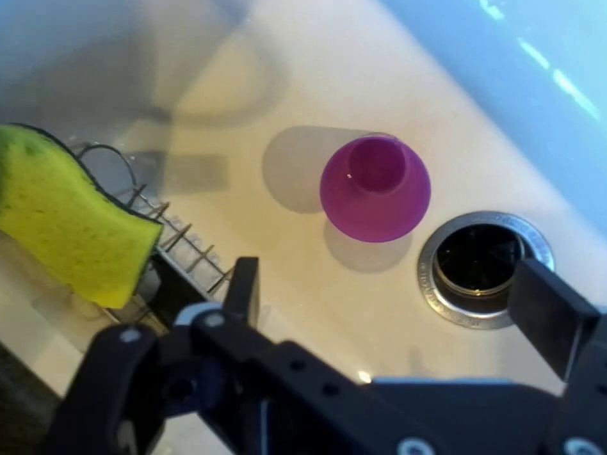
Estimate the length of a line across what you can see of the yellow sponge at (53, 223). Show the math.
Real size: about 6.6 cm
Opposite edges: (30, 255), (89, 175)
Size in pixels = sqrt((89 - 30)^2 + (255 - 175)^2) = 99 px
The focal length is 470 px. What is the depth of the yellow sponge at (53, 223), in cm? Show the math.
Depth = focal length * real size / size in pixels = 470 * 6.6 / 99 = 31.3 cm
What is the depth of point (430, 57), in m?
0.369
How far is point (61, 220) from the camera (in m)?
0.291
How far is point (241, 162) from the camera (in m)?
0.436
